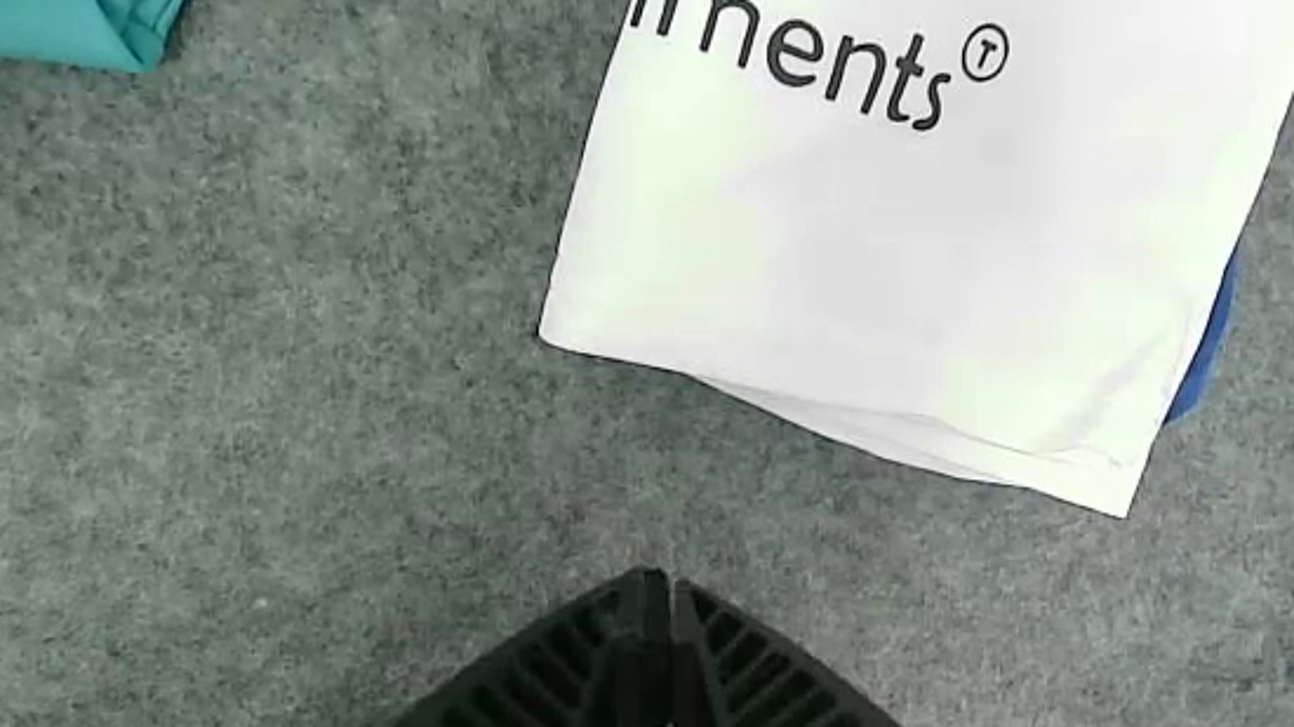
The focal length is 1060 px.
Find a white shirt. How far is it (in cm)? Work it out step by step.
Location: (954, 175)
Endpoints: (629, 1), (1252, 201)
Size in the image = √((1252 − 629)² + (201 − 1)²) = 654 px
Actual size ≈ 13.9 cm
Distance from the camera = focal length × actual size / size in the image = 1060 × 13.9 / 654 = 22.5 cm
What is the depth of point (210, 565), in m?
0.241
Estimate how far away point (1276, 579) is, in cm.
30.1
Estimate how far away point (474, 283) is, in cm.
24.6
